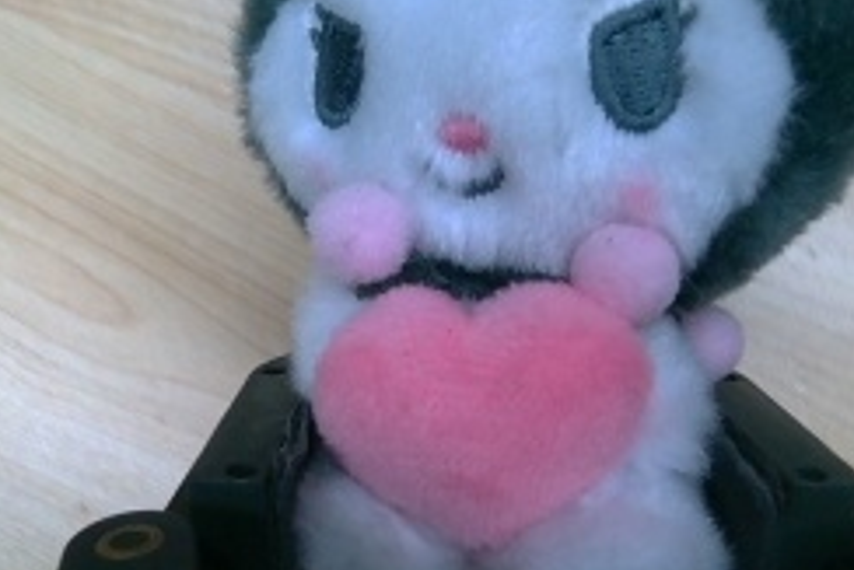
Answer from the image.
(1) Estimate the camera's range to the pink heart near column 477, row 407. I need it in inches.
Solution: Approx. 2.4 inches
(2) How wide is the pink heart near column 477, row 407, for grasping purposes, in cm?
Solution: Approx. 2.4 centimetres
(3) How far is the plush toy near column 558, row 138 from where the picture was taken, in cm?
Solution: Approx. 6.1 centimetres
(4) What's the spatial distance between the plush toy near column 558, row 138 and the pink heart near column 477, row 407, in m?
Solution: Approx. 0.023 metres
